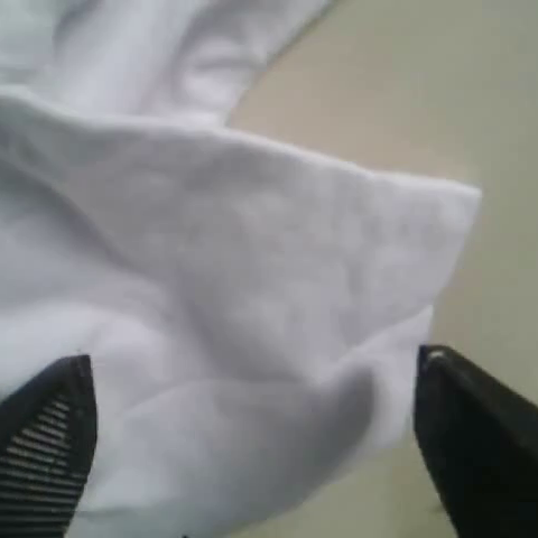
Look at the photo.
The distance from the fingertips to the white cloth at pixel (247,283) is 0.03 metres.
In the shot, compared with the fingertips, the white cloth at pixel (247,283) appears higher.
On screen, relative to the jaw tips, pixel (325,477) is lower.
